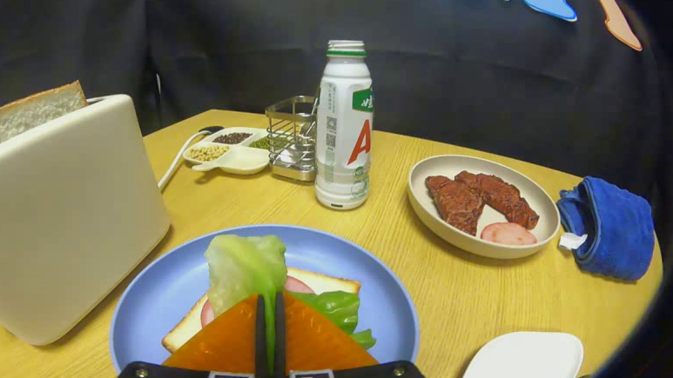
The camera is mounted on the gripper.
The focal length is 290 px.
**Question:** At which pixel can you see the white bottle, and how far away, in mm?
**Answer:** <345, 127>, 277 millimeters

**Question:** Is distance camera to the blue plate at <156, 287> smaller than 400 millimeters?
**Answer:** Yes.

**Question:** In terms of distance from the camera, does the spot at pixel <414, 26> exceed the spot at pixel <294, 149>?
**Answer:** Yes.

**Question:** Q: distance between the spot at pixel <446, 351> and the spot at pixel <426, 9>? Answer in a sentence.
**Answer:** My estimate is 617 millimeters.

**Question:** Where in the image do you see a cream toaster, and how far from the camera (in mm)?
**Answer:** <51, 209>, 116 millimeters

